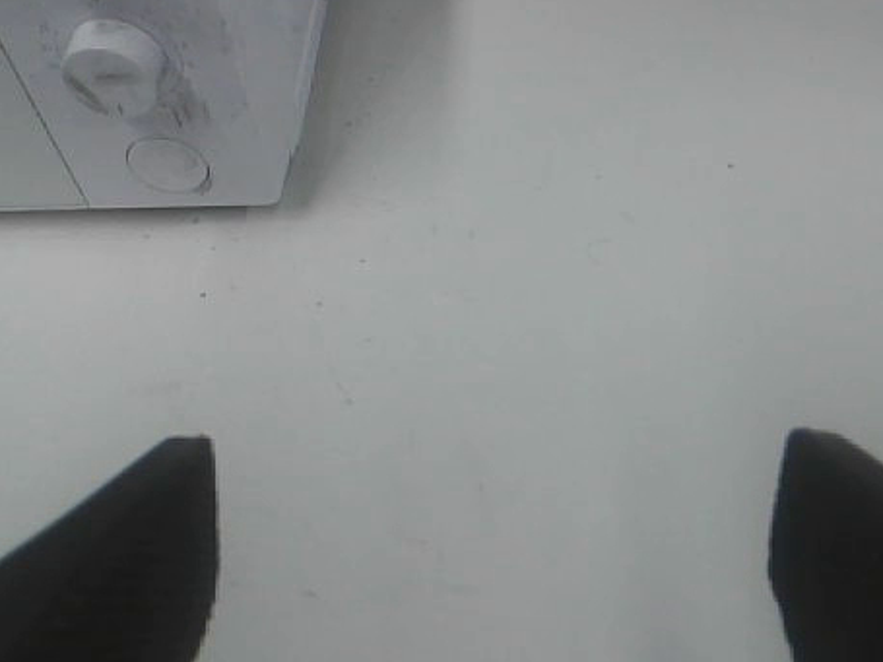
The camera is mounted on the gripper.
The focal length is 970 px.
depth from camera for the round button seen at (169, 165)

44.4 cm

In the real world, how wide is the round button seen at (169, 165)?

3.5 cm

